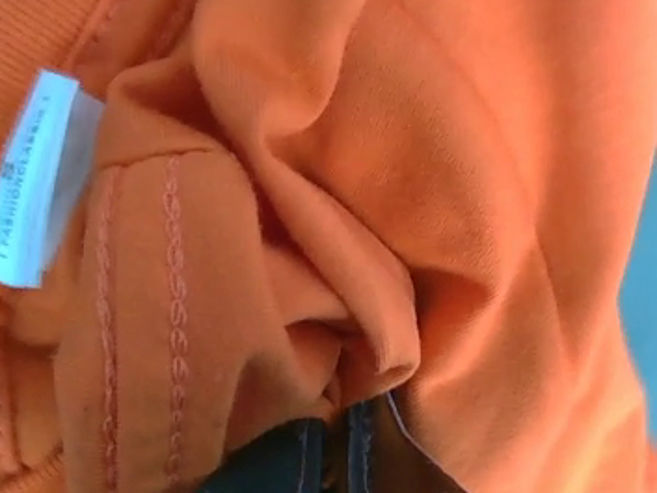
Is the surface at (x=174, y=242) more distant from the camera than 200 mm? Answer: no
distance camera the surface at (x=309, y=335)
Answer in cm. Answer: 11.5 cm
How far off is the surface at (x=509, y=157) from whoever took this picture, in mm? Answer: 127 mm
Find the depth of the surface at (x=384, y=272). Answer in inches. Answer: 4.6 in
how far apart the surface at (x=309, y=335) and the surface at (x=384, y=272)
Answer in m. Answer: 0.016 m
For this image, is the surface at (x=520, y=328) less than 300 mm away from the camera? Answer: yes
